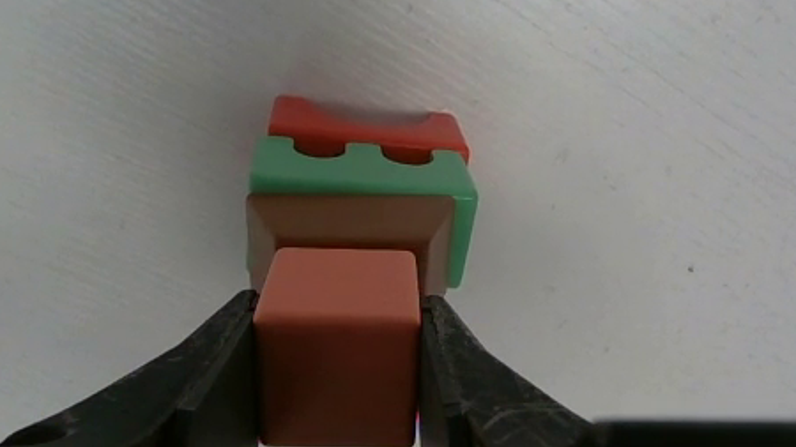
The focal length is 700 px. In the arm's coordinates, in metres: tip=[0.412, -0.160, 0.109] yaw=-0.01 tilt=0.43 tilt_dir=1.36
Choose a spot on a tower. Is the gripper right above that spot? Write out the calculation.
Tower: at (365, 179)
Going straight down, the gripper lands at: (342, 309)
Offset right in the image ≈ 0.008 m
Offset up in the image ≈ 0.014 m
Image right, in the arm's axes = (cos(yaw), sin(yaw)) = (cos(-0.01), sin(-0.01)) = (1.000, -0.010)
Image up, in the arm's axes = (-sin(yaw), cos(yaw)) = (0.010, 1.000)
Move = offset right × image right + offset up × image up = 0.008 × (1.000, -0.010) + 0.014 × (0.010, 1.000) = (0.008, 0.014) m
Target = tip + move = (0.412, -0.160) + (0.008, 0.014) = (0.420, -0.146) m
Length of the move = √(0.008² + 0.014²) = 0.016 m
Lined up (within 0.02 m)? 0.016 < 0.02, so yes
